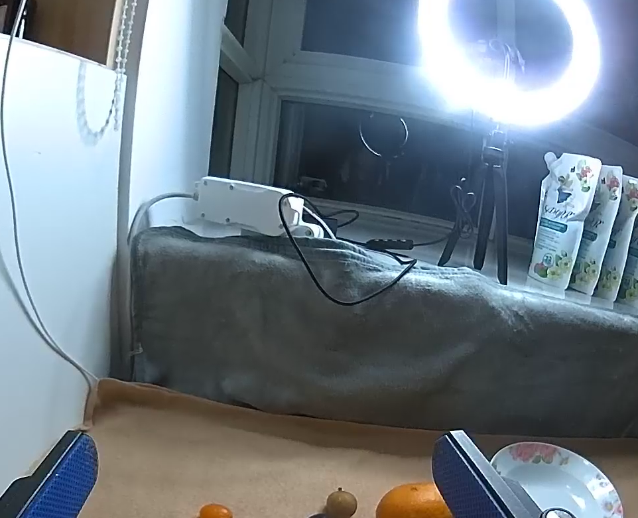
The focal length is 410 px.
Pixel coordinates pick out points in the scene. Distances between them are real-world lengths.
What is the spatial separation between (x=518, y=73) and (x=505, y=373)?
15.51 inches

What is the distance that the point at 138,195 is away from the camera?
0.447 meters

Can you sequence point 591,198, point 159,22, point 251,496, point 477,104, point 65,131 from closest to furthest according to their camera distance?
point 65,131, point 251,496, point 159,22, point 477,104, point 591,198

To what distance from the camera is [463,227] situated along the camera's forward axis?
532mm

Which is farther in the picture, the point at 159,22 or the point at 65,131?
the point at 159,22

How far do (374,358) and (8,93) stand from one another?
41.7 centimetres

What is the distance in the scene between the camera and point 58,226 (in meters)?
0.312

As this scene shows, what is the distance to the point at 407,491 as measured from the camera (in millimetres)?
291

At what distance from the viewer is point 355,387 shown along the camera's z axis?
0.416 metres

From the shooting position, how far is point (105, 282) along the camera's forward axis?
0.410 metres

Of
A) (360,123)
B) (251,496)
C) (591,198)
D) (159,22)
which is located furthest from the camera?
(360,123)

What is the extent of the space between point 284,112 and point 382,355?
92.9 cm

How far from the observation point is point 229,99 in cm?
103.1

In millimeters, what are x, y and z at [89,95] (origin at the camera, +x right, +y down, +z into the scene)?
(-211, -165, 324)

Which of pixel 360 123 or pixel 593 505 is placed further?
pixel 360 123

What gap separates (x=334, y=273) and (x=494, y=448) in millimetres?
288

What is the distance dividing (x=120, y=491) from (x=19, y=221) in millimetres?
251

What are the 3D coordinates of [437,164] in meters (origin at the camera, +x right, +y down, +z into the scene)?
(0.361, -0.292, 1.183)

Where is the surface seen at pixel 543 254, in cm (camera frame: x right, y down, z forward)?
(38.0, -2.0, 61.6)

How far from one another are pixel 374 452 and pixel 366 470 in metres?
0.033

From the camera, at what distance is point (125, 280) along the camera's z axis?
0.427 m

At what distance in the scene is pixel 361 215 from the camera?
1215 mm

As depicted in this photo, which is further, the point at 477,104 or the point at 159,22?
the point at 477,104
